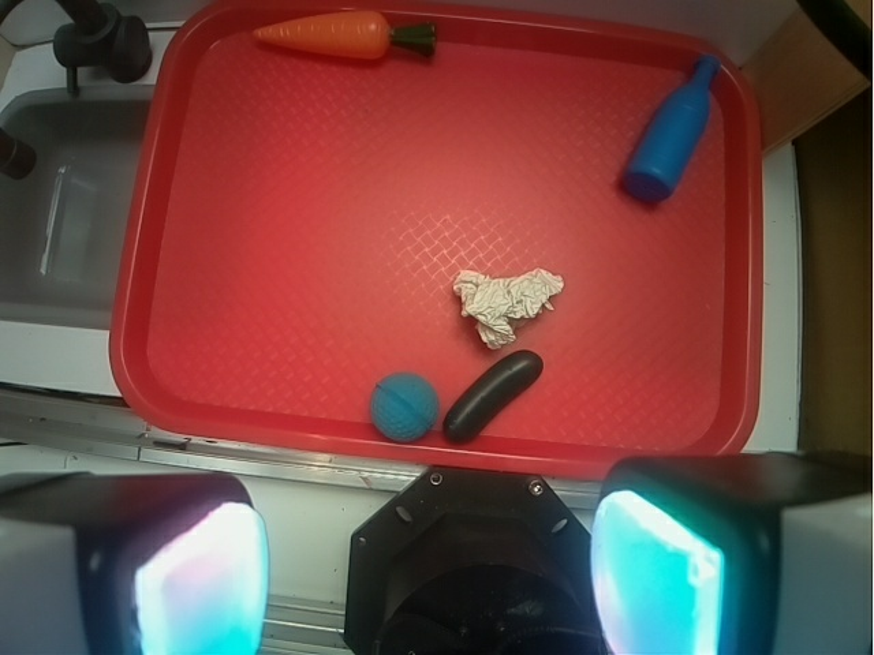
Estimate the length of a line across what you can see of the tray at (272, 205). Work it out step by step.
Actual size ≈ 42.3 cm
Opposite edges: (131, 203), (761, 266)
Size in pixels = sqrt((761 - 131)^2 + (266 - 203)^2) = 633 px
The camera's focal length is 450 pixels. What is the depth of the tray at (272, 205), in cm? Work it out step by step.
Depth = focal length * actual size / size in pixels = 450 * 42.3 / 633 = 30.1 cm
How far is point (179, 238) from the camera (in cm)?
30.5
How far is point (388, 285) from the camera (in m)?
0.301
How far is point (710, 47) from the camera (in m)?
0.295
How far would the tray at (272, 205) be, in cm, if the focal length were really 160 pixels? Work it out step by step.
Depth = focal length * actual size / size in pixels = 160 * 42.3 / 633 = 10.7 cm
